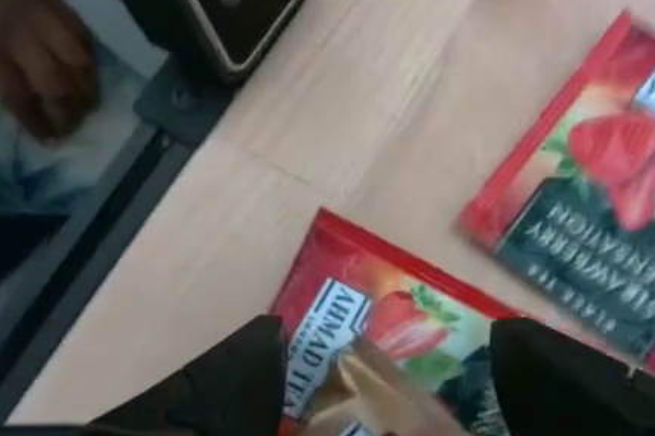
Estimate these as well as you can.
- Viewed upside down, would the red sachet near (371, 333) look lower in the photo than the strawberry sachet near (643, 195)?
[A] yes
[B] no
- B
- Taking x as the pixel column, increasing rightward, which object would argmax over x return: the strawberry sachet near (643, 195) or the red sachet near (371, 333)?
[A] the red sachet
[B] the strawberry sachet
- B
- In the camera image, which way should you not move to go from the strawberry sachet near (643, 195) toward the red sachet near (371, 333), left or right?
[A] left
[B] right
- B
